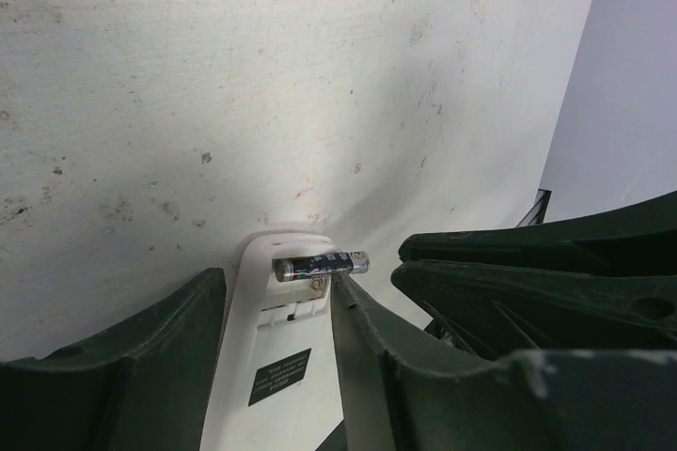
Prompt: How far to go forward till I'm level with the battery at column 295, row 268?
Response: 8 mm

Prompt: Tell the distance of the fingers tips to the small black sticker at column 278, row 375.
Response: 53 mm

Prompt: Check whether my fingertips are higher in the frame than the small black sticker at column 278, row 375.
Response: yes

